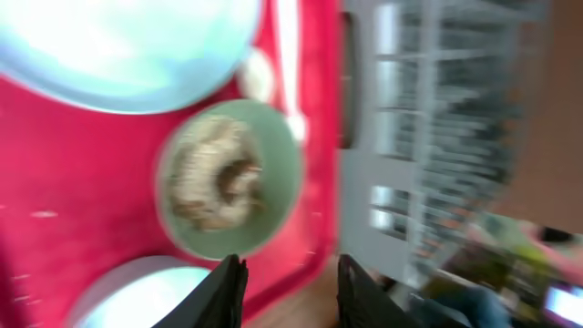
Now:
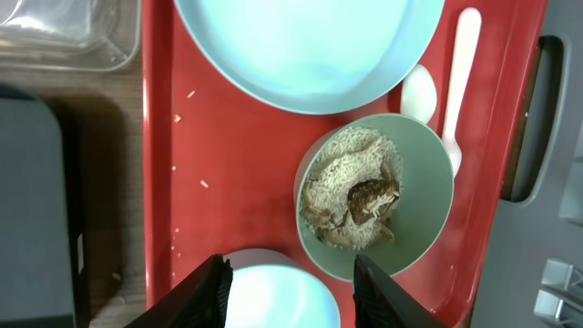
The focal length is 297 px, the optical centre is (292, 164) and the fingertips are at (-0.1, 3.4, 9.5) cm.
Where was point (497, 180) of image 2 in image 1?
[335, 135]
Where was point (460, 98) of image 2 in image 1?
[294, 73]
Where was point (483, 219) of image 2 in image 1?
[331, 168]
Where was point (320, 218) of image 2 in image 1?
[192, 210]
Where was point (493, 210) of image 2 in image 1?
[334, 161]
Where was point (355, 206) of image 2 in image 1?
[224, 190]
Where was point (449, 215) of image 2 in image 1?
[305, 173]
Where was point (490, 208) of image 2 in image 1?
[332, 160]
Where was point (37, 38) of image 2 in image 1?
out of view
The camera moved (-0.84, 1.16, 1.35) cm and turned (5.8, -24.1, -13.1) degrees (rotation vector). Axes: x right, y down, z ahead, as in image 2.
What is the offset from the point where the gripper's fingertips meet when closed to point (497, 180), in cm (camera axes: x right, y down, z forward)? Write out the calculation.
Same point in image 1: (335, 135)
Lens distortion: small, but the parallax is too slight for a reliable depth
Depth ≈ 27.1 cm
Right of the camera ≈ 19.0 cm
Down from the camera ≈ 1.5 cm
From the fingertips = (right, down, depth) − fingertips = (19.0, 1.5, 27.1) − (-0.1, 3.4, 9.5) = (19.1, -1.9, 17.6) cm
Between the fingers? no
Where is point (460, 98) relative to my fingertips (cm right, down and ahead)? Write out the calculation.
Same point in image 1: (294, 73)
Lens distortion: small
With the camera's turn undone = (294, 73) rotated by (-5.8, 24.1, 13.1) degrees = (444, 115)
Parallax in y = 115 − 98 = 17 px
Pixels from centre = 115 − 164 = -49 px
Depth = (focal length × move down − pixels from centre × move ahead) ÷ parallax = (297 × 1.16 − (-49) × 1.35) ÷ 17 = (344.52 − (-66.15)) ÷ 17 = 410.67 ÷ 17 = 24.2 cm
Right of the camera ≈ 13.9 cm
Down from the camera ≈ -5.4 cm
From the fingertips = (right, down, depth) − fingertips = (13.9, -5.4, 24.2) − (-0.1, 3.4, 9.5) = (14.0, -8.8, 14.7) cm
Between the fingers? no
